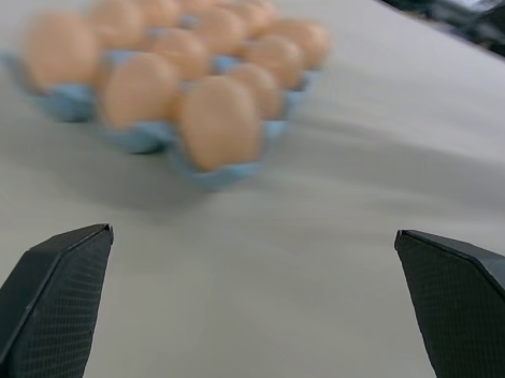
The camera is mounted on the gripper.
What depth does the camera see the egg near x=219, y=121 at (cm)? 18.8 centimeters or so.
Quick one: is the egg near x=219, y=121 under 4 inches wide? yes
